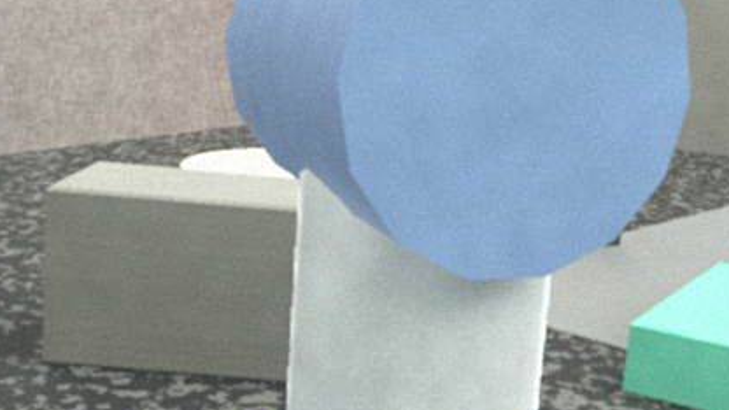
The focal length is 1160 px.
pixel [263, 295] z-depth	44.1cm
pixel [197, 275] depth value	44.2cm
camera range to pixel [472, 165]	23.1cm
